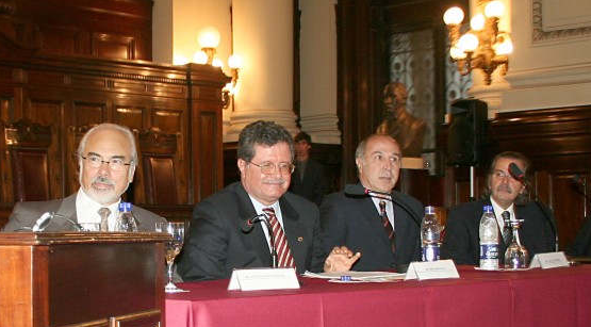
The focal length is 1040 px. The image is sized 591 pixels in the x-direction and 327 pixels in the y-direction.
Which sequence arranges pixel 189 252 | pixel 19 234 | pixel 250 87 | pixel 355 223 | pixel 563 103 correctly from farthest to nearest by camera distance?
1. pixel 250 87
2. pixel 563 103
3. pixel 355 223
4. pixel 189 252
5. pixel 19 234

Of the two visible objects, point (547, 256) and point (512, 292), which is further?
point (547, 256)

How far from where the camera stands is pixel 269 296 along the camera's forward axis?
2486 mm

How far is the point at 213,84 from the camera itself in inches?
391

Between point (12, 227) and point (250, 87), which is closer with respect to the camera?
point (12, 227)

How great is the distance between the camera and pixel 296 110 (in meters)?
11.9

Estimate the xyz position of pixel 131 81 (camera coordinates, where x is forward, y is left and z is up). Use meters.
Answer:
(9.45, 1.50, 0.75)

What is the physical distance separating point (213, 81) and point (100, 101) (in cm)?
119

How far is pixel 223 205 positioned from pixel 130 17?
25.5ft

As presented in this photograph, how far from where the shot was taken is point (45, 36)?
1059 cm

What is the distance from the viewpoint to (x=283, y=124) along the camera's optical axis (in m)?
10.8

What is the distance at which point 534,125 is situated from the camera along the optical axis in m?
7.81

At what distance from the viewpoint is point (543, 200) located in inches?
305

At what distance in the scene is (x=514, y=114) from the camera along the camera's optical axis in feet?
26.0

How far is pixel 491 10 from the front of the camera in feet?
27.7

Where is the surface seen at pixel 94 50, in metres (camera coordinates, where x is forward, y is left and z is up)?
(10.94, 2.14, 1.20)

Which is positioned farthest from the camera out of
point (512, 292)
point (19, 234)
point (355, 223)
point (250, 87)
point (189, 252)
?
point (250, 87)

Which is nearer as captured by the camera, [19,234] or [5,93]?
[19,234]

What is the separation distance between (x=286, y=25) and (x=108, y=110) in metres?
2.49

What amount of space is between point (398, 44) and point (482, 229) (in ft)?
25.1

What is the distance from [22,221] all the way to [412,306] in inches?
67.9

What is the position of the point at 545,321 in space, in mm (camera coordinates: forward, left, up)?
(3213, -760, -478)

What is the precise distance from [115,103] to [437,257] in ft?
19.9
